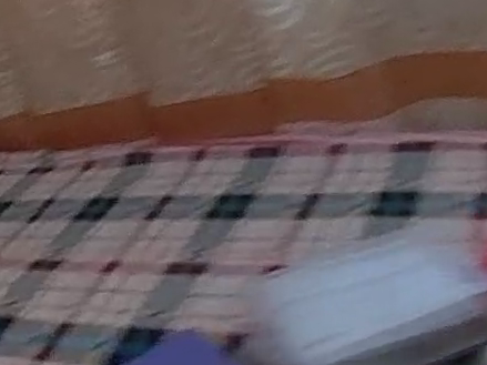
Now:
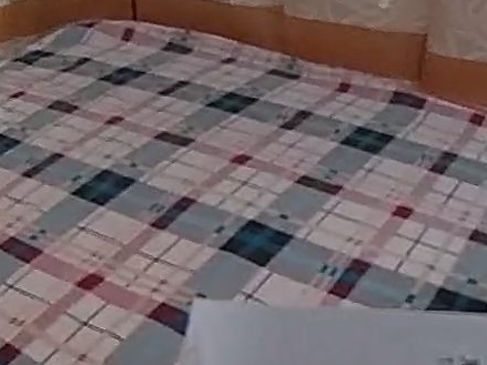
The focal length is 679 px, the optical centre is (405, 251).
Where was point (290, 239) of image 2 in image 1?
[12, 321]
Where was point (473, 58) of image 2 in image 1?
[186, 98]
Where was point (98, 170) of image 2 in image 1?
out of view
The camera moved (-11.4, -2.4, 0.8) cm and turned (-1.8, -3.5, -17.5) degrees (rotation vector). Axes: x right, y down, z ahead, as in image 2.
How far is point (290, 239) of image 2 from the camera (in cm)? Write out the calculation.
Same point in image 1: (12, 321)
Lens distortion: too large to triangulate
Depth by eye ≈ 27.0 cm
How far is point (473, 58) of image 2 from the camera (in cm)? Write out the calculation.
Same point in image 1: (186, 98)
Lens distortion: too large to triangulate
Depth by eye ≈ 38.7 cm
